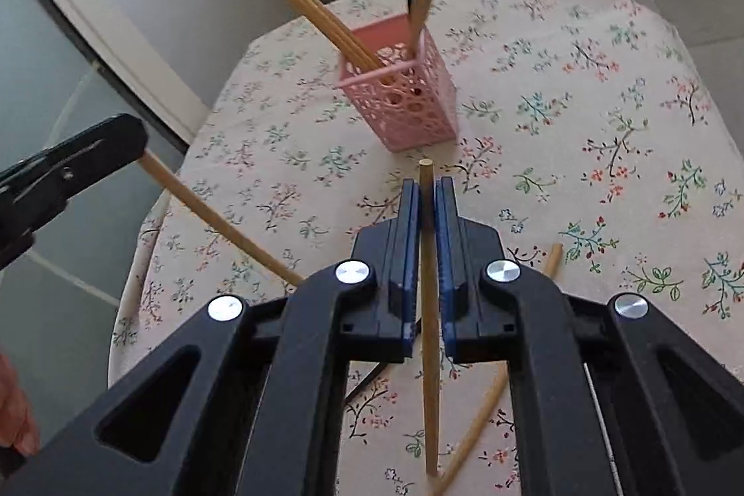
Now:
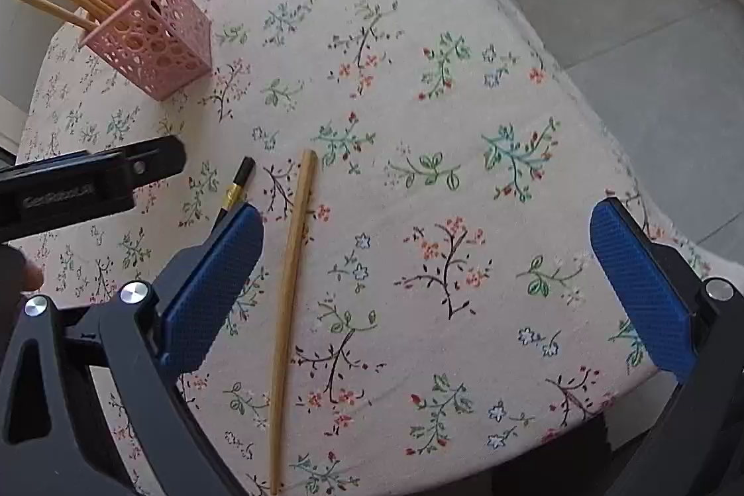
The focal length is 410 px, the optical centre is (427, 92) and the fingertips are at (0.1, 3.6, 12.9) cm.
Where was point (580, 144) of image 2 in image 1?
out of view
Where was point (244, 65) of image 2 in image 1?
[495, 145]
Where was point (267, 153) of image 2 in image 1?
[513, 236]
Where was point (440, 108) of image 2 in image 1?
[675, 228]
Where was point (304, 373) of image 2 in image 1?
[499, 432]
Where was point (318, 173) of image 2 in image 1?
[562, 264]
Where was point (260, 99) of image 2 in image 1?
[511, 182]
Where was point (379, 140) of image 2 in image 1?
[621, 247]
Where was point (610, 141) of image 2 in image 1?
out of view
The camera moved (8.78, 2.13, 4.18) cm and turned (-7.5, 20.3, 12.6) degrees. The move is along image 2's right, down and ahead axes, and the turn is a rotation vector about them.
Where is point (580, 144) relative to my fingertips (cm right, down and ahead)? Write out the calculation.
Same point in image 1: out of view, so can't triangulate
Estimated depth ~ 23.0 cm
Right of the camera ~ 9.1 cm
Down from the camera ~ 3.1 cm
Offset = (right, down, depth) - fingertips = (9.1, 3.1, 23.0) - (0.1, 3.6, 12.9) = (9.0, -0.5, 10.1) cm
If I closed now, would that point be between the fingertips? no
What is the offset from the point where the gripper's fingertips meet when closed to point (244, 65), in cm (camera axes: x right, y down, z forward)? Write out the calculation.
Same point in image 1: (495, 145)
Lens distortion: too large to triangulate
Estimated depth ~ 31.3 cm
Right of the camera ~ -15.0 cm
Down from the camera ~ -2.2 cm
Offset = (right, down, depth) - fingertips = (-15.0, -2.2, 31.3) - (0.1, 3.6, 12.9) = (-15.1, -5.8, 18.4) cm
If I closed now, would that point be between the fingertips? no
